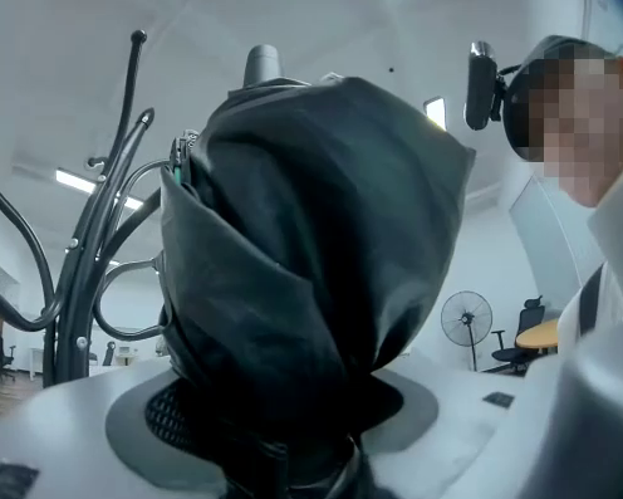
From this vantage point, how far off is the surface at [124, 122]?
Estimated at 0.16m.
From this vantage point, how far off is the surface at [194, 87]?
Estimated at 1.52m.
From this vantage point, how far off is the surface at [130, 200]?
Estimated at 1.60m.
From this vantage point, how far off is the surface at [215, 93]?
Estimated at 1.69m.
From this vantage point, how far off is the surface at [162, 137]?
Estimated at 1.88m.
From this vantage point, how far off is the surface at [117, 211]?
Estimated at 0.16m.
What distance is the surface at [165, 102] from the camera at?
Roughly 1.51m.
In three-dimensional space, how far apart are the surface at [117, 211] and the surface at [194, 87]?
That's roughly 2.51m.
